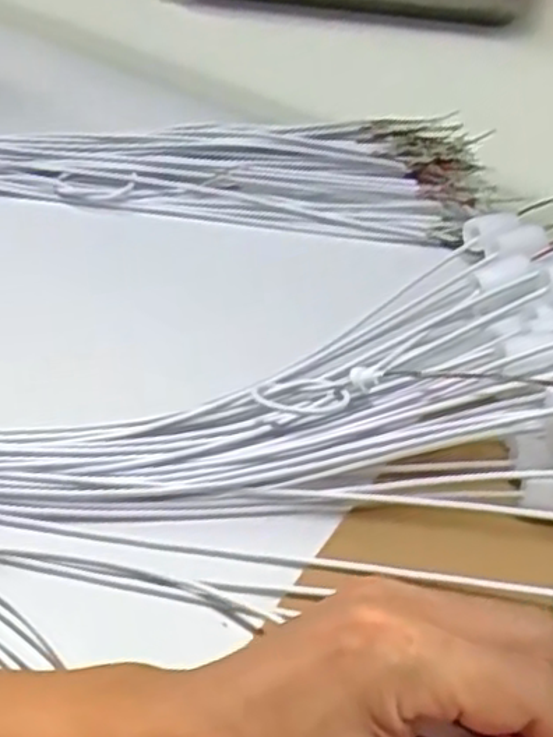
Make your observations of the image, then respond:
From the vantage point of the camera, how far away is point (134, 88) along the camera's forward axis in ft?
2.962

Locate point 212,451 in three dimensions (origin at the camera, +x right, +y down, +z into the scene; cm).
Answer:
(-3.2, 4.2, 45.5)

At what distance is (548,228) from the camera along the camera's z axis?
588 millimetres

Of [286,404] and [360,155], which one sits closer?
[286,404]

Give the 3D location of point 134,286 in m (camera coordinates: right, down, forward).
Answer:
(-0.106, -0.060, 0.682)

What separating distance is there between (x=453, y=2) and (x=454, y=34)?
2.9 centimetres

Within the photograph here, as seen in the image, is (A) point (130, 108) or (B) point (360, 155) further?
(A) point (130, 108)

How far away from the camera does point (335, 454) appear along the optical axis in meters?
0.453

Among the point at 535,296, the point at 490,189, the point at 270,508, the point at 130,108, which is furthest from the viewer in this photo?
the point at 130,108

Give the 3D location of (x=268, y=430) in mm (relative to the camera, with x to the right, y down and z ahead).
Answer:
(-4, 32, 462)

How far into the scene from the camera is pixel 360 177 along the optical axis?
26.59 inches

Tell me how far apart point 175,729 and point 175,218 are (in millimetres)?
466

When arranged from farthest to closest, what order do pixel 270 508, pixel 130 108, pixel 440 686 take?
pixel 130 108
pixel 270 508
pixel 440 686

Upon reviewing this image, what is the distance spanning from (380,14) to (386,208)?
0.378 metres

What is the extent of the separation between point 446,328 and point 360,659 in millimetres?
320

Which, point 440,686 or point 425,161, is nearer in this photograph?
point 440,686

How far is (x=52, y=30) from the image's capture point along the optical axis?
3.102ft

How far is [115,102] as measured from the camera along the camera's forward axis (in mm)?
903

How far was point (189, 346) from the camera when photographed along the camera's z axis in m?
0.689

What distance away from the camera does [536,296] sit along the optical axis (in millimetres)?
518

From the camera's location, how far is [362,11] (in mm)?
954

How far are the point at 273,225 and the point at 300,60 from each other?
14.24 inches

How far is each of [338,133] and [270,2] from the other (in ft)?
1.173
